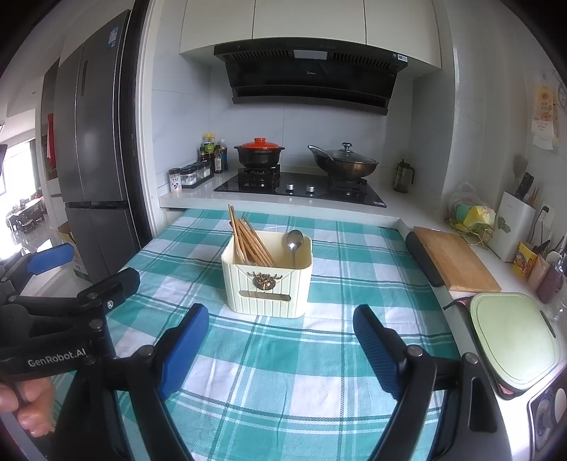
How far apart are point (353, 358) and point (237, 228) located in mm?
346

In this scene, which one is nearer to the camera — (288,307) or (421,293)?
(288,307)

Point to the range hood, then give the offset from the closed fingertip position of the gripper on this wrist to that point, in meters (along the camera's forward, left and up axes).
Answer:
(312, 82), offset (0.763, -0.168, 0.886)

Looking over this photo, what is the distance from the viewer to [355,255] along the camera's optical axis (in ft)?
2.042

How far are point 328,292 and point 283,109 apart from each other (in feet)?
3.663

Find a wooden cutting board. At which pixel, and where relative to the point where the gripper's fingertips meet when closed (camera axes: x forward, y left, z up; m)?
(454, 262), offset (0.328, -0.479, -0.012)

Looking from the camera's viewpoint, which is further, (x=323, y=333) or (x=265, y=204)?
(x=265, y=204)

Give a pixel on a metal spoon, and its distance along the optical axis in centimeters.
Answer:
(294, 245), 46.2 centimeters

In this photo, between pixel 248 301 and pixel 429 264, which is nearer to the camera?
pixel 248 301

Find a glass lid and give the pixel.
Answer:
(349, 156)

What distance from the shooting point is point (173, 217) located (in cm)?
92.8

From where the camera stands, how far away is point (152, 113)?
0.682m

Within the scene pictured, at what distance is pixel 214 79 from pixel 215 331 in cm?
142.3

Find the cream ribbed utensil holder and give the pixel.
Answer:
(268, 284)

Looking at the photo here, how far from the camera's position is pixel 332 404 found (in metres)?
0.263

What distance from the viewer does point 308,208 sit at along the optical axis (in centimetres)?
80.0

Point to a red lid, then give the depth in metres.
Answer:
(260,144), 0.966 metres

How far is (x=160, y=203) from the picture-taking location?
0.885m

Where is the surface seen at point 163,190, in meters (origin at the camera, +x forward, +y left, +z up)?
(0.895, 0.546, 0.258)

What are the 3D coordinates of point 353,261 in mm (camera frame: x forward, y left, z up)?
(595, -210, -47)

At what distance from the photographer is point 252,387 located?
29.1cm

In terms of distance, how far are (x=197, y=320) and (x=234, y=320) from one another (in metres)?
0.327

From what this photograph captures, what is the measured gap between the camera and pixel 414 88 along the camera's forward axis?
0.854 meters
